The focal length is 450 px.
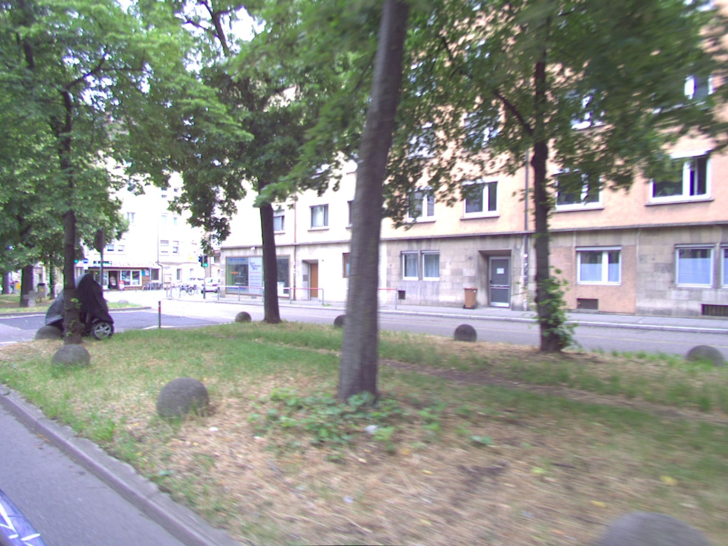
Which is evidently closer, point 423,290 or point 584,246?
point 584,246

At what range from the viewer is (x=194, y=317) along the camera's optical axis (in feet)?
57.3

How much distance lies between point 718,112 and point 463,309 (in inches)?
624

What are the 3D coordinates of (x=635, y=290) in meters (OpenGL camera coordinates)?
(9.29, -0.57, -15.73)

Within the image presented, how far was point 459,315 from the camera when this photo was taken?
17.2 m

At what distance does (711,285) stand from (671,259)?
1.33 m

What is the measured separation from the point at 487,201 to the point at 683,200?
6.86 meters

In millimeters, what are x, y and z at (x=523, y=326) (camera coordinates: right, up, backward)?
(4823, -1577, -13911)

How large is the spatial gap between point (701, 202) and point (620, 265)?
2961 mm

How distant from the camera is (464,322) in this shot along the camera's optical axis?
49.3ft

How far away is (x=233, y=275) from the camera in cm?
3328

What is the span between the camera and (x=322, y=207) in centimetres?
2616

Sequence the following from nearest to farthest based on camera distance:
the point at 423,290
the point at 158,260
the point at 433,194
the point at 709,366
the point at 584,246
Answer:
the point at 709,366 → the point at 433,194 → the point at 584,246 → the point at 423,290 → the point at 158,260

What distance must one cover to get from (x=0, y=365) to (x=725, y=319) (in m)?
18.2

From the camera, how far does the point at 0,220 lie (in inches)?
752

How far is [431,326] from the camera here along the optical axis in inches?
545

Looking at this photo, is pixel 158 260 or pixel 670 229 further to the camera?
pixel 158 260

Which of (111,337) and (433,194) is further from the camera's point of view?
(111,337)

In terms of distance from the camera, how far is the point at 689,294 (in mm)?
14788

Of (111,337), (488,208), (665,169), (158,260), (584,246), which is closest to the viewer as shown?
(665,169)

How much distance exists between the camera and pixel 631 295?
621 inches

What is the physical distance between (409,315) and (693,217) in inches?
391

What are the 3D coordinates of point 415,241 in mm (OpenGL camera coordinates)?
(2451, 1473, -21662)
